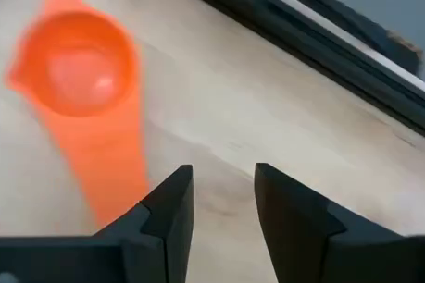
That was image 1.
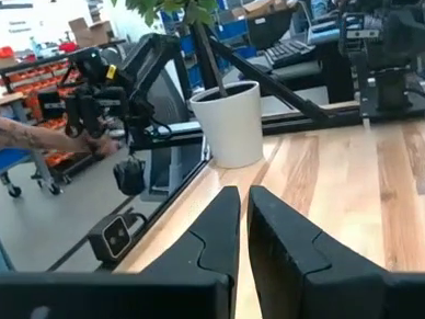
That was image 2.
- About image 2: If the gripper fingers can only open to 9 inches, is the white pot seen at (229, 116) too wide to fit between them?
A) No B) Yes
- A
